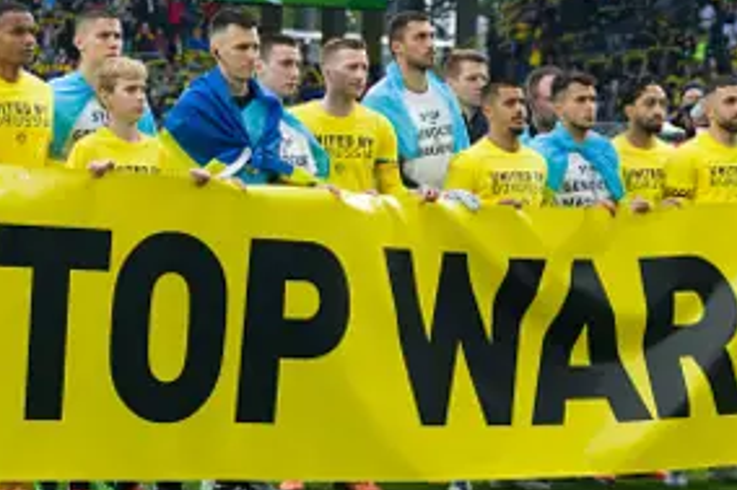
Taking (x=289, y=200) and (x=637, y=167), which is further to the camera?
(x=637, y=167)

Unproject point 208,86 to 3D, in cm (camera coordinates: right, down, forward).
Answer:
(-68, -67, 981)

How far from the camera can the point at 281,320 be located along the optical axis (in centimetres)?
954

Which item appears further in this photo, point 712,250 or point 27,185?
point 712,250

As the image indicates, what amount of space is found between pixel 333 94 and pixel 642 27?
3567 centimetres

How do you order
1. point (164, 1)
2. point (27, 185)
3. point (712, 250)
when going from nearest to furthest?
point (27, 185) → point (712, 250) → point (164, 1)

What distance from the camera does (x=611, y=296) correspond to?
10468mm

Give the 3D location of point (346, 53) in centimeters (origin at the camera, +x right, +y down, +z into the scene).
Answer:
(-10, -86, 1034)

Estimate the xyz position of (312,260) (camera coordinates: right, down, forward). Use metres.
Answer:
(-0.23, 0.06, 9.62)

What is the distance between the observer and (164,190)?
9312 mm

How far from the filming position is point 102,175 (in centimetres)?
920

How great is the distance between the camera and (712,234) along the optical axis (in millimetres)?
10741

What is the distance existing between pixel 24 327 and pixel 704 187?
3.71 meters

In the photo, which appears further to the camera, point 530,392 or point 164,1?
point 164,1

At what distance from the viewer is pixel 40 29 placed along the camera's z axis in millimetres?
38330

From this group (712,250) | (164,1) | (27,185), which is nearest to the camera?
(27,185)

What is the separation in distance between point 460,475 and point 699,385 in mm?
1386

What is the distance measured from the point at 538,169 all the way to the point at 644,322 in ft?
2.87

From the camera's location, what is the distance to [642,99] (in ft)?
37.5

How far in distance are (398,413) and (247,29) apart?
1.73 m

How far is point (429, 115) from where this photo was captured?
445 inches

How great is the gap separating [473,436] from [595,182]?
1.83m

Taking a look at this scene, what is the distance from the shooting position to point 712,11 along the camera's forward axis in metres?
43.2
